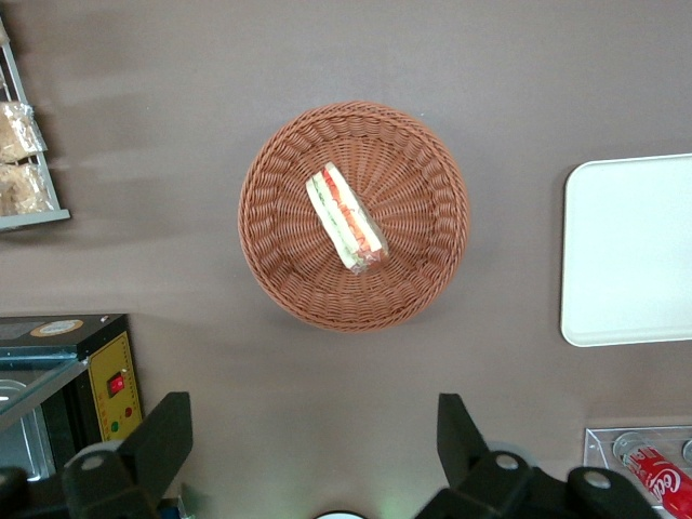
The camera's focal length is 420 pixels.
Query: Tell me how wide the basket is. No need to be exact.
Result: 294mm.
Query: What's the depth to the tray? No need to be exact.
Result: 585mm.
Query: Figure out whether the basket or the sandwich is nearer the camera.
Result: The sandwich.
